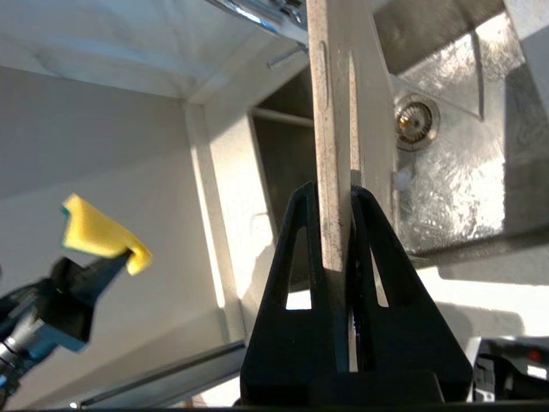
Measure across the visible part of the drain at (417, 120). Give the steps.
True span ≈ 11.0 cm
Endpoints: (416, 94), (419, 148)
Span in the image = √((419 − 416)² + (148 − 94)²) = 54 px
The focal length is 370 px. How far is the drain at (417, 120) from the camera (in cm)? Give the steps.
Distance = focal length × true span ÷ span in the image = 370 × 11.0 ÷ 54 = 75.4 cm
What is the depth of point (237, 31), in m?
0.665
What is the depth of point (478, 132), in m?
0.646
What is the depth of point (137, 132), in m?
0.806
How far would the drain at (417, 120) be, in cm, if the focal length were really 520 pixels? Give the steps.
Distance = focal length × true span ÷ span in the image = 520 × 11.0 ÷ 54 = 105.9 cm
